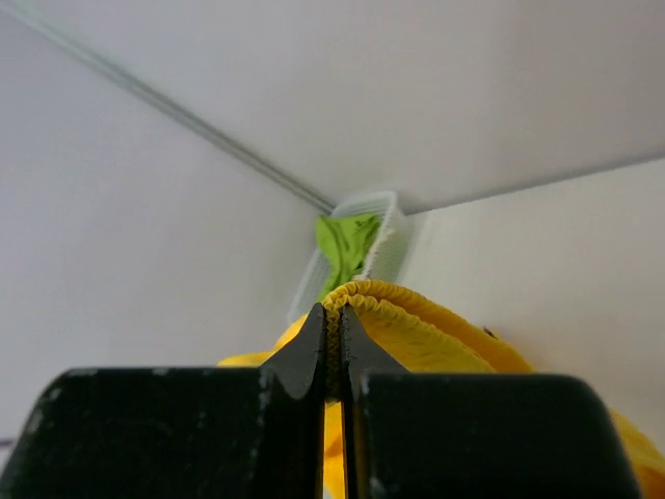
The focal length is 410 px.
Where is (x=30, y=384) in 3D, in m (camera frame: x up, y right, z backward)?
(-0.240, -0.531, -0.743)

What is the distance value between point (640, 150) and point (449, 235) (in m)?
0.341

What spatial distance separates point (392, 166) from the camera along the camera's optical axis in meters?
0.809

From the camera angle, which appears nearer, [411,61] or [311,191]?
[411,61]

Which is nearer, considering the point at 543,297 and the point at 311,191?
the point at 543,297

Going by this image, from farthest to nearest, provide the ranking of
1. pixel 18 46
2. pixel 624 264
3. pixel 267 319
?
1. pixel 267 319
2. pixel 18 46
3. pixel 624 264

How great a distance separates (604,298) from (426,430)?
60.4 cm

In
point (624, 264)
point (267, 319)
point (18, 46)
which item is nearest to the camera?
point (624, 264)

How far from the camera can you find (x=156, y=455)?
0.095 feet

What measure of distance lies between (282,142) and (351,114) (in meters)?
0.222

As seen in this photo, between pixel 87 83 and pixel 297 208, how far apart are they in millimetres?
511

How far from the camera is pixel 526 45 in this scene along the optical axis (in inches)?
18.49

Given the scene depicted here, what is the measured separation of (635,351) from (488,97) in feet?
1.202

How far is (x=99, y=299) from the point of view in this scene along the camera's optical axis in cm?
80.8

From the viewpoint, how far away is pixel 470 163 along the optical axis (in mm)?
707

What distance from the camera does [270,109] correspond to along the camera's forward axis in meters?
0.779

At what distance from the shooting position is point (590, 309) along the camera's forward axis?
525 millimetres

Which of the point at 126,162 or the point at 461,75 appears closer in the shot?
the point at 461,75

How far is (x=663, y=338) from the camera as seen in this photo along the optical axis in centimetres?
44.9

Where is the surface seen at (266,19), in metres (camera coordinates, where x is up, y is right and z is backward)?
(0.326, -0.085, -0.578)

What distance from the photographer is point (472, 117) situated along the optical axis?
0.607 meters

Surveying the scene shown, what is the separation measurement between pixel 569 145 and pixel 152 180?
773 mm

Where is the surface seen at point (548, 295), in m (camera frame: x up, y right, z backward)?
(-0.065, 0.318, -0.583)
